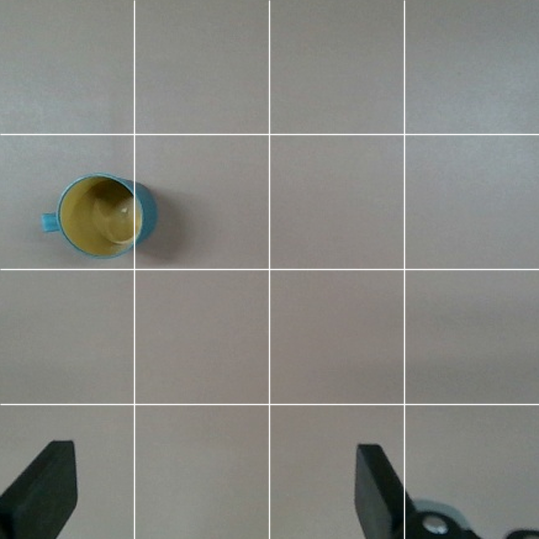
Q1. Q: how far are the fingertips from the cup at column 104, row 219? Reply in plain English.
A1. Measured at the fingertips, my distance to the cup at column 104, row 219 is 44.1 centimetres.

